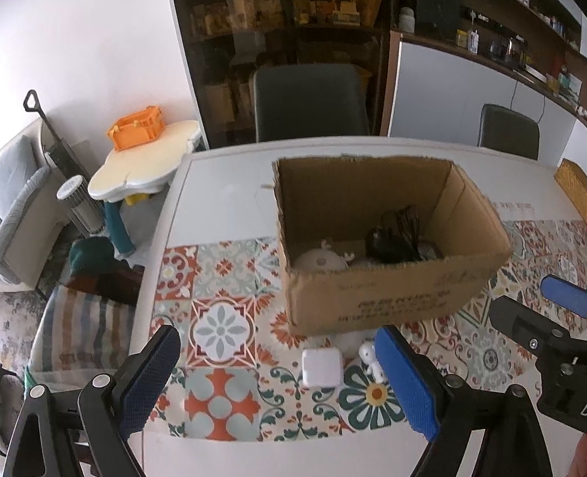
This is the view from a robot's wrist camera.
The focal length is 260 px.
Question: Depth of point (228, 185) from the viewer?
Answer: 0.495 metres

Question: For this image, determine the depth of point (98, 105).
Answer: 1.108 metres

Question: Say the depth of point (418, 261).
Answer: 0.307 metres

